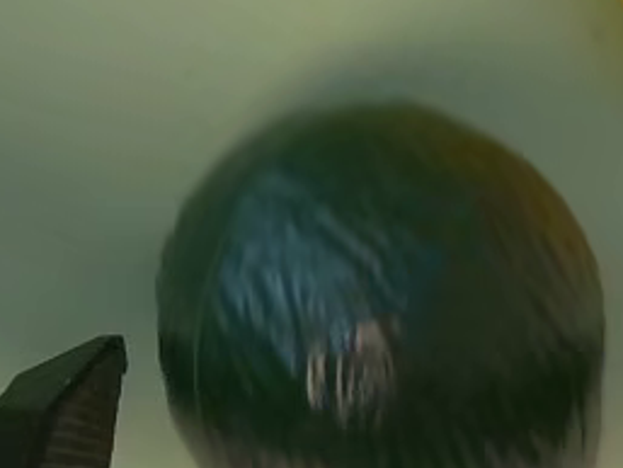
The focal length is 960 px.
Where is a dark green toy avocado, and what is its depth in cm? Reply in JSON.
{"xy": [381, 301], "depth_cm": 10.3}
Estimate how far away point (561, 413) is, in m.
0.114
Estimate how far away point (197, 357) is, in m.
0.115
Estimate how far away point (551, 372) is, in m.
0.112
